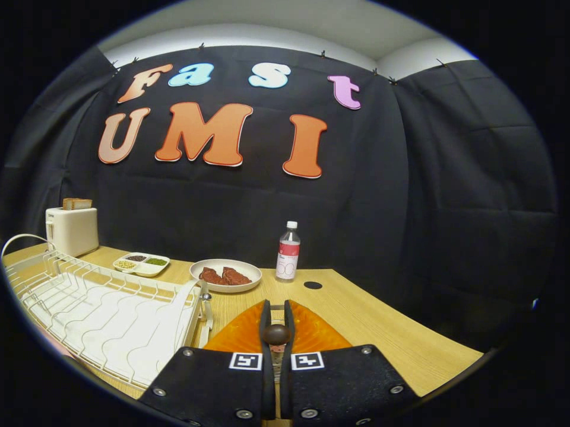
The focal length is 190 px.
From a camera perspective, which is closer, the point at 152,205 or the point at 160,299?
the point at 160,299

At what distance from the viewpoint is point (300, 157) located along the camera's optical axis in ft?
2.277

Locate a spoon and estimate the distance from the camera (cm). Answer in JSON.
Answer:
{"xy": [276, 334], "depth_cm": 8.2}

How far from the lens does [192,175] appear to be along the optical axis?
619 millimetres

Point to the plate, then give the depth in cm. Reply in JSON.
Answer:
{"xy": [226, 286], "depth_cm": 37.1}

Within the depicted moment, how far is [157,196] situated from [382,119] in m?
1.050

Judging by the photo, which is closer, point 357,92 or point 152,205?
point 152,205

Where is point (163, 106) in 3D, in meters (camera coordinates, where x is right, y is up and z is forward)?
(-0.500, 0.532, 0.579)

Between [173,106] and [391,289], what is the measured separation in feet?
4.313

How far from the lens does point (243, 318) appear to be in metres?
0.107

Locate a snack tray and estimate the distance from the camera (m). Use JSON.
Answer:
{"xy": [142, 263], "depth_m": 0.408}

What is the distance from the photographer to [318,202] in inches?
27.89

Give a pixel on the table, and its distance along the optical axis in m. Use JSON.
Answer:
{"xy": [366, 320], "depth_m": 0.289}

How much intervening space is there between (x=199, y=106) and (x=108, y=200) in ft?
1.896

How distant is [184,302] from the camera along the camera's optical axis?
0.449ft

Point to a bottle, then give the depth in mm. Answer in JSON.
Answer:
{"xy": [288, 251], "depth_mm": 493}

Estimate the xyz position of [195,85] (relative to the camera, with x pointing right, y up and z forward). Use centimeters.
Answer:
(-38.0, 65.6, 60.4)

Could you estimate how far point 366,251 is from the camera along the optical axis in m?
0.725

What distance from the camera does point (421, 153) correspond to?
682 millimetres

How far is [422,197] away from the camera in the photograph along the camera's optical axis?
0.681 m

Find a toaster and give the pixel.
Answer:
(71, 230)

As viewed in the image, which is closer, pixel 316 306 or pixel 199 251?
pixel 316 306

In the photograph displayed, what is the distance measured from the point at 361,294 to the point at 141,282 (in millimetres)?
480
